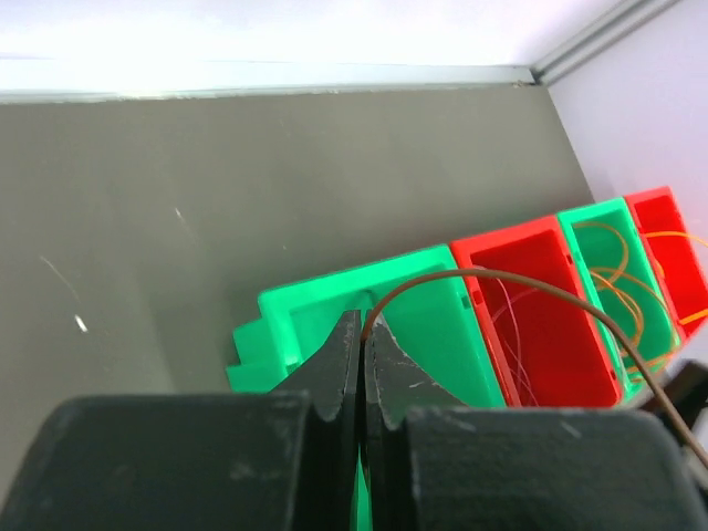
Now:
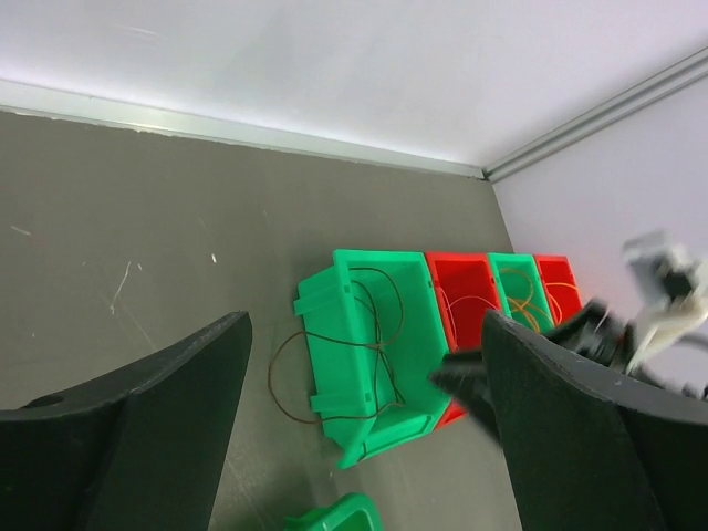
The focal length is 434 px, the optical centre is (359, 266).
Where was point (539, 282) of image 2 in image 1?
[636, 238]
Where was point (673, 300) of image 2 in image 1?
moved
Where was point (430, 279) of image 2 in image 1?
[466, 292]
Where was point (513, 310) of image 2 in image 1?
[601, 288]
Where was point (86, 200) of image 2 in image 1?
out of view
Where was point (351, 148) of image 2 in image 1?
[323, 72]
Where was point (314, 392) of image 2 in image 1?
hidden
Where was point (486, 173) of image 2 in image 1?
[536, 73]
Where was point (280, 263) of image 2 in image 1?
[206, 299]
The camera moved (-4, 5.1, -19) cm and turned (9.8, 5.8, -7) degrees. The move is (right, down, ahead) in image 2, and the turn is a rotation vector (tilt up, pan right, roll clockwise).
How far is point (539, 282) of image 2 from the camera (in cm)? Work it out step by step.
In image 1: (636, 238)
Lens distortion: small
Corrected for the turn = (636, 238) rotated by (-9.8, -5.8, 7) degrees = (577, 342)
Shift in y = 342 - 282 = 60 px
Pixels from centre = 342 - 266 = 76 px
Depth = (focal length × move down - pixels from centre × move ahead) / shift = (434 × 5.1 - 76 × (-19)) / 60 = (2213.4 - (-1444)) / 60 = 3657.4 / 60 = 61.0 cm
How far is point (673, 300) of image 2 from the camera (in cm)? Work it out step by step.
In image 1: it moved, so can't triangulate
Estimated depth ≈ 23.4 cm
